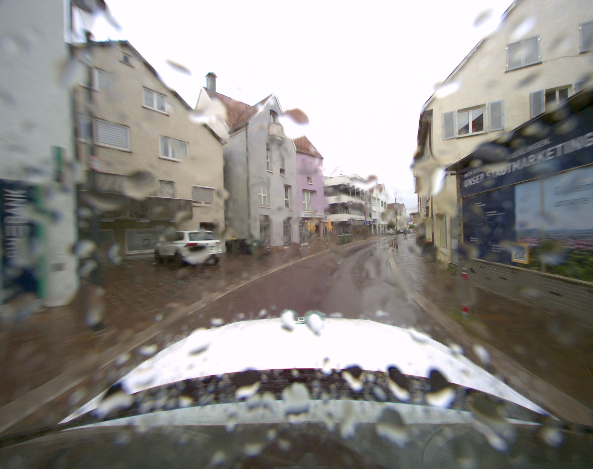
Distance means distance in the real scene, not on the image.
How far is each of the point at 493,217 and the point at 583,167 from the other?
215 cm

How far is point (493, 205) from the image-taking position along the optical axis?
5.48 metres

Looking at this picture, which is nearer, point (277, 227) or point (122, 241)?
point (122, 241)

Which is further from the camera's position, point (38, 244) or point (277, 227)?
point (277, 227)

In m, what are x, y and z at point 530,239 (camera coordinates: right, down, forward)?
(4.67, 0.12, 4.50)

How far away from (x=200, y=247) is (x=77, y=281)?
479 cm

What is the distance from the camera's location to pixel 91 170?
337cm

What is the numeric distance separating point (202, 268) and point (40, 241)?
17.6ft

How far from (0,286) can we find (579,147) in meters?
10.2

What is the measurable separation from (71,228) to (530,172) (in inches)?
375

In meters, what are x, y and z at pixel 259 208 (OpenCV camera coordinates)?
(-3.09, -1.82, 16.50)

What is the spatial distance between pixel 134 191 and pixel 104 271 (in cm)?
960

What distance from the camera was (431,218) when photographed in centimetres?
1495

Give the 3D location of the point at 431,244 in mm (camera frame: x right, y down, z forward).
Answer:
(7333, 591, 12442)

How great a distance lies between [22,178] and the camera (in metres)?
4.25

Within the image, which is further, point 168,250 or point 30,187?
point 168,250

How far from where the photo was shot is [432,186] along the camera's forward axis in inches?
475

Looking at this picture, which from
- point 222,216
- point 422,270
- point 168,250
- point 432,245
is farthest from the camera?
point 222,216

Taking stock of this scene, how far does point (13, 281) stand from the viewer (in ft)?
13.4

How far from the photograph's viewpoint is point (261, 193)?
1728 centimetres

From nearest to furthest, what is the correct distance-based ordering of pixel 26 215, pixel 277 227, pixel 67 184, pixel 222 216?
pixel 26 215 → pixel 67 184 → pixel 222 216 → pixel 277 227

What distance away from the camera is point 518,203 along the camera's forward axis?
477 cm

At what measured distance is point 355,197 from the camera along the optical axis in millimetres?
45762
